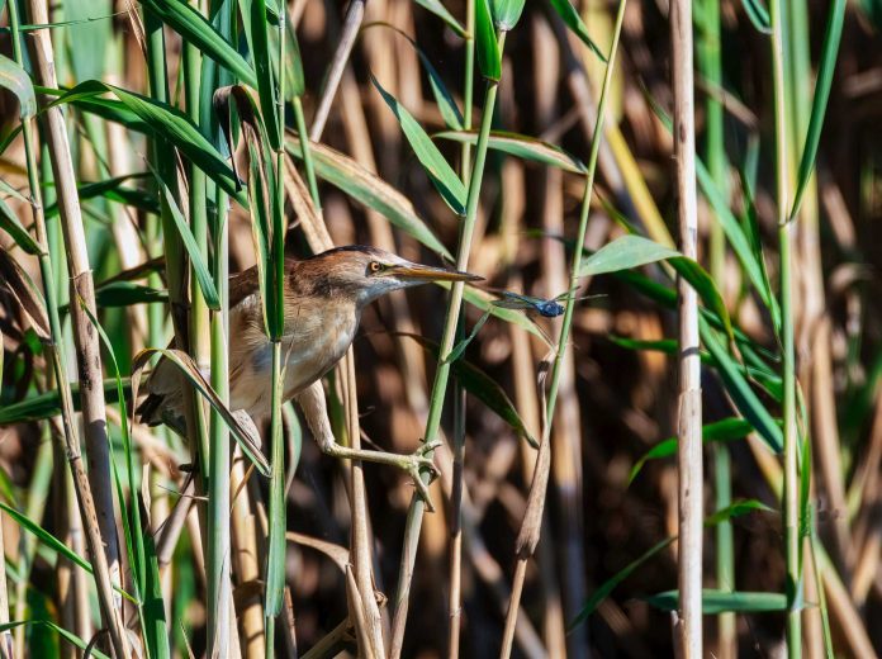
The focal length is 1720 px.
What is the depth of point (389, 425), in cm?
175.6
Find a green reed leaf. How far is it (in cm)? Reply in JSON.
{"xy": [369, 191], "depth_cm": 121.7}
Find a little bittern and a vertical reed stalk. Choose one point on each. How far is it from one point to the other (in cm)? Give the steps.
Little bittern: pixel (303, 341), depth ≈ 131.9 cm
Vertical reed stalk: pixel (279, 375), depth ≈ 99.3 cm
Offset across the image ≈ 2.1 cm
Depth offset = 131.9 - 99.3 = 32.6 cm
Straight-line distance = √(offset across the image² + depth offset²) = √(2.1² + 32.6²) = 32.7 cm
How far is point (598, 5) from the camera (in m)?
1.69
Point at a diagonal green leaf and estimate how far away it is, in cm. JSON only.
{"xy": [649, 554], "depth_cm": 122.6}
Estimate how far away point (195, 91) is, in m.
1.03
